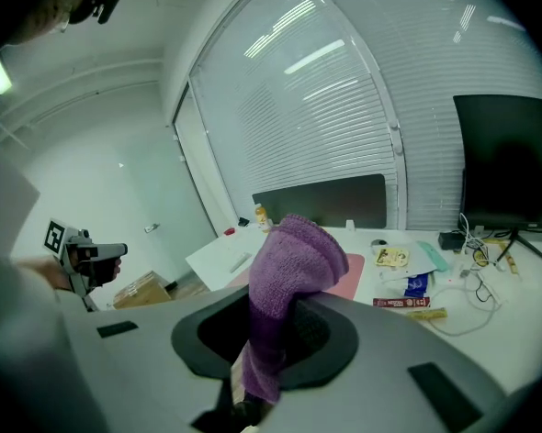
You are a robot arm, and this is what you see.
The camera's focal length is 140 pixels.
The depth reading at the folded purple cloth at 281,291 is 8.2cm.
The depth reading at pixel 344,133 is 48.1cm.
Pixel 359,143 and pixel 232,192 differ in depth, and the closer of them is pixel 359,143.
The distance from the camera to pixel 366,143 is 44.6cm.
